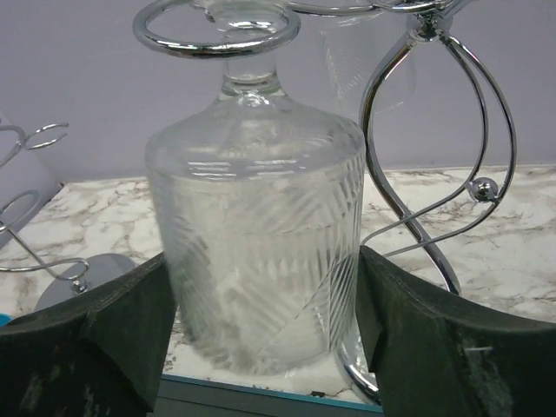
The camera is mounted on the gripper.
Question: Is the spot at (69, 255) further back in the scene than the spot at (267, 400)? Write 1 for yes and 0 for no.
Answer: 1

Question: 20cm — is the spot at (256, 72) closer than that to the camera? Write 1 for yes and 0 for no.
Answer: 1

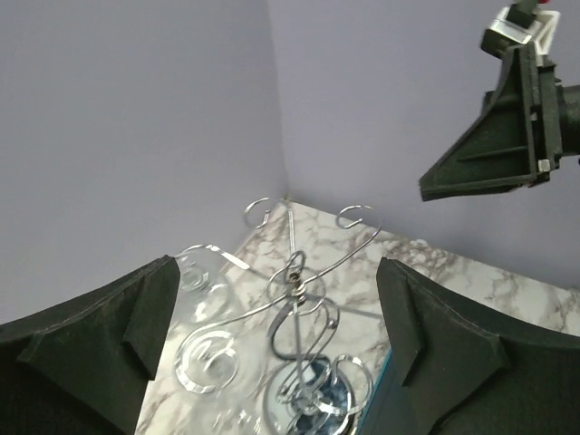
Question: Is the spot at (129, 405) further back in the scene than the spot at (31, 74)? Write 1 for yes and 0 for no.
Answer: 0

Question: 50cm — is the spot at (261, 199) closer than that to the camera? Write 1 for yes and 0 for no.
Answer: 0

